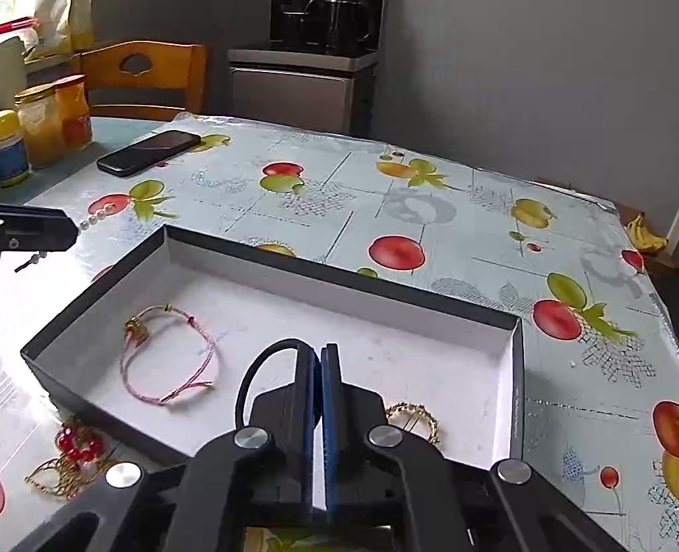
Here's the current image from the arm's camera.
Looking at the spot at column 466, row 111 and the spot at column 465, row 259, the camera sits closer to the spot at column 465, row 259.
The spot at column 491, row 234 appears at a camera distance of 43.6 cm.
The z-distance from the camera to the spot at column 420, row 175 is 54.6 cm.
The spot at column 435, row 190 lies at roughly 51.1 cm from the camera.
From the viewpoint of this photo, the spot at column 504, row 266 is 38.8 cm away.
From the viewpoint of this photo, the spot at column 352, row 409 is 9.4 cm away.
